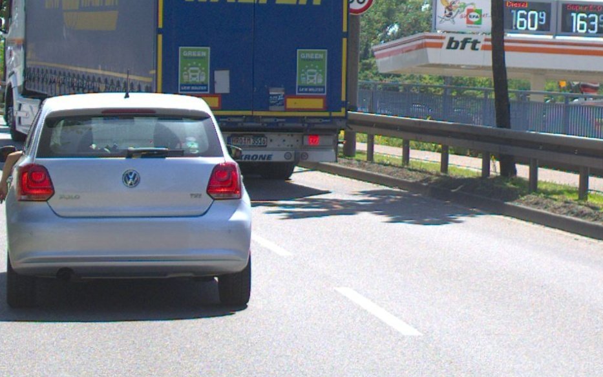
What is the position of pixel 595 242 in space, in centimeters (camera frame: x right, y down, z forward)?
(278, 50, 2102)

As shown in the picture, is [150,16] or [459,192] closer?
[459,192]

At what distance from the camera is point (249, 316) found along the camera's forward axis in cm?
1472

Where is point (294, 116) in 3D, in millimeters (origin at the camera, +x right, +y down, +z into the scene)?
(-93, -924, 28342)

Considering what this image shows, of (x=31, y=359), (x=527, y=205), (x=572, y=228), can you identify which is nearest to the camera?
(x=31, y=359)

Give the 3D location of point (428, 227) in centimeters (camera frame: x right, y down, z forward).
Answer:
(130, 40, 2271)

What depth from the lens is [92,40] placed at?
35312 millimetres

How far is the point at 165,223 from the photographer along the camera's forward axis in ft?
46.9

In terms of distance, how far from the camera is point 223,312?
49.1 feet

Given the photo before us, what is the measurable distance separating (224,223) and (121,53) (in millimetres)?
18413

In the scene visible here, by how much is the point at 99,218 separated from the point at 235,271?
936mm

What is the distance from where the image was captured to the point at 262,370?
11.8 meters

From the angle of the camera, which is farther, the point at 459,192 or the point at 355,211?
the point at 459,192

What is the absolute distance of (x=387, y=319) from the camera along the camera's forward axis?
47.7 feet

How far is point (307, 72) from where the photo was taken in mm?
28348

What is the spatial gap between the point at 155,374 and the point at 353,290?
4820 mm

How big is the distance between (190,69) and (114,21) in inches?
214

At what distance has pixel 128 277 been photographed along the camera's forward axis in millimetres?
14227

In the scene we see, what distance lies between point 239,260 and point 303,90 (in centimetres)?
1410

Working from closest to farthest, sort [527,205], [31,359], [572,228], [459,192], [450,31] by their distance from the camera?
[31,359] < [572,228] < [527,205] < [459,192] < [450,31]

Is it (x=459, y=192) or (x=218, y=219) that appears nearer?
(x=218, y=219)

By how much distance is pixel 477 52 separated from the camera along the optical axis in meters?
60.2

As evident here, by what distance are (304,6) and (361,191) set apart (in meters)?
2.52
